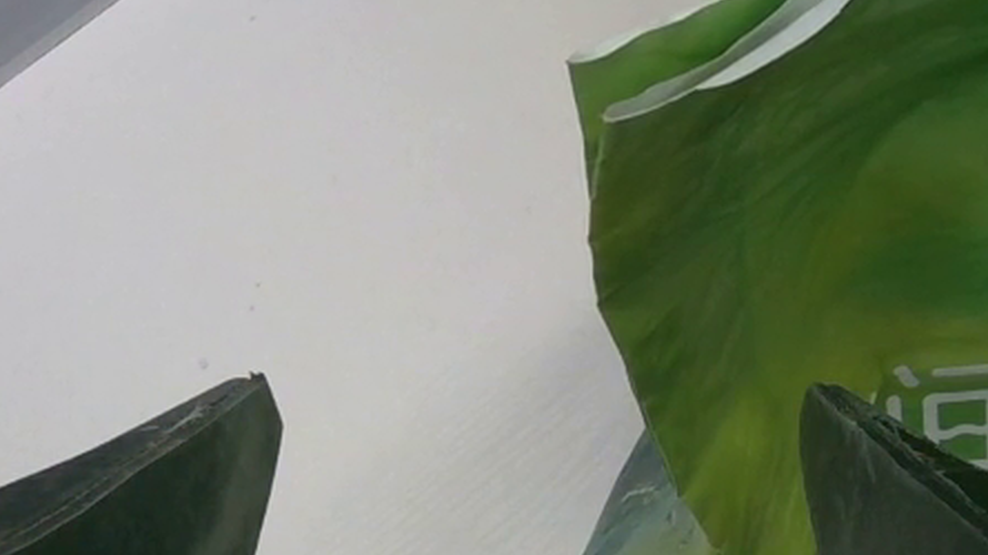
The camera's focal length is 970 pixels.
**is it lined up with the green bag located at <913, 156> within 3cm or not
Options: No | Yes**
No

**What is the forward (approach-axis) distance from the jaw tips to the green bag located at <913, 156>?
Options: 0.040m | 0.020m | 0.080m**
0.040m

